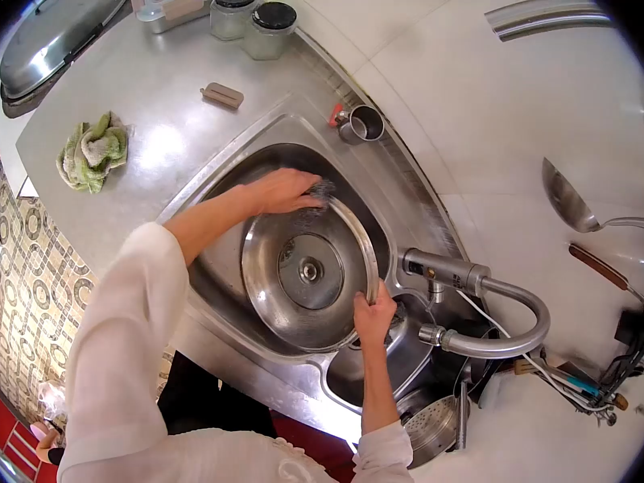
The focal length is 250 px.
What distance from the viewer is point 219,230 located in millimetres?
281

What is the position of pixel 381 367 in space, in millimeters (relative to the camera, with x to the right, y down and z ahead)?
(99, 204, 359)

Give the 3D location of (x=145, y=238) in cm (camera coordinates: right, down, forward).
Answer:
(-16.5, -0.6, 19.0)

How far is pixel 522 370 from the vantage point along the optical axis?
0.470 metres

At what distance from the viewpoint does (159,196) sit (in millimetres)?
348

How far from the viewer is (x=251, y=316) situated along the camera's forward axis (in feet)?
1.843

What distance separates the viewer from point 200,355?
39.8 centimetres

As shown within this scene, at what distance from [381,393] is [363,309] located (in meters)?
0.145

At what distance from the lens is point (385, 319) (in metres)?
0.369

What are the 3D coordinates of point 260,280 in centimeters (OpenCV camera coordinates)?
(-13.4, 8.4, 53.0)

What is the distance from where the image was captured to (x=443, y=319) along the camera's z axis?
0.610 m

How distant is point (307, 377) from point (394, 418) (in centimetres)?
22.3

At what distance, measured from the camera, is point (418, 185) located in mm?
500

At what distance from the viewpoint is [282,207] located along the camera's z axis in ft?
1.192
